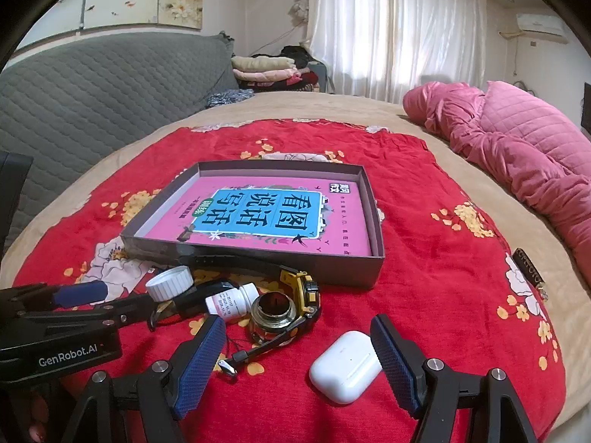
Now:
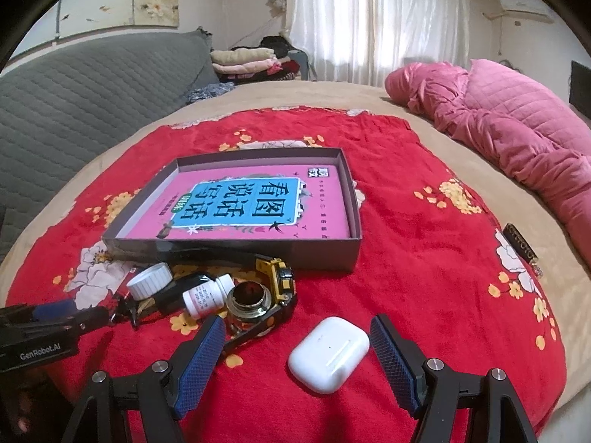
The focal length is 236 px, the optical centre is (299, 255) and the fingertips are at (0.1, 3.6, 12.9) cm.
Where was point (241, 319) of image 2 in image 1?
[266, 328]
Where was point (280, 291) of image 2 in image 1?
[306, 304]
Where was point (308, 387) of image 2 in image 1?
[328, 397]
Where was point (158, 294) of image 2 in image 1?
[178, 297]
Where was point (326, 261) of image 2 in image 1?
[349, 277]
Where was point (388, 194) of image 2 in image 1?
[406, 214]
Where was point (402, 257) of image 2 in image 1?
[418, 276]
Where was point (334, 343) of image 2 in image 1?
[354, 356]
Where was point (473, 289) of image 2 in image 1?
[483, 310]
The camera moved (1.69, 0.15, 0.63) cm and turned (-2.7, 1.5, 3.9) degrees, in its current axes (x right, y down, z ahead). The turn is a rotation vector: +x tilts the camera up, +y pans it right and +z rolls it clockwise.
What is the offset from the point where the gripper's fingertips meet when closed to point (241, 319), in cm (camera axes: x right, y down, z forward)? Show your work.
In image 1: (266, 328)
Lens distortion: small
With the camera's turn undone = (266, 328) rotated by (2.7, -1.5, -3.9) degrees = (265, 318)
Shift in x = 265 - 241 = 24 px
Pixels from centre = 265 - 299 = -34 px
Depth = (focal length * move right - pixels from centre * move ahead) / shift = (236 * 1.69 - (-34) * 0.63) / 24 = (398.84 - (-21.42)) / 24 = 420.26 / 24 = 17.5 cm
Right of the camera ~ -4.5 cm
Down from the camera ~ 5.0 cm
From the fingertips = (right, down, depth) - fingertips = (-4.5, 5.0, 17.5) - (0.1, 3.6, 12.9) = (-4.6, 1.4, 4.6) cm
Is that point where the fingertips would close? no
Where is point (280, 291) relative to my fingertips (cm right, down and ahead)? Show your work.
In image 1: (306, 304)
Lens distortion: small
With the camera's turn undone = (306, 304) rotated by (2.7, -1.5, -3.9) degrees = (303, 292)
Shift in x = 303 - 280 = 23 px
Pixels from centre = 303 - 299 = 4 px
Depth = (focal length * move right - pixels from centre * move ahead) / shift = (236 * 1.69 - 4 * 0.63) / 23 = (398.84 - 2.52) / 23 = 396.32 / 23 = 17.2 cm
Right of the camera = (x - centre x) * depth / focal length = (280 - 299) * 17.2 / 236 = -1.4 cm
Down from the camera = (y - centre y) * depth / focal length = (291 - 255) * 17.2 / 236 = 2.6 cm
From the fingertips = (right, down, depth) - fingertips = (-1.4, 2.6, 17.2) - (0.1, 3.6, 12.9) = (-1.5, -1.0, 4.3) cm
Is that point where the fingertips would close? no
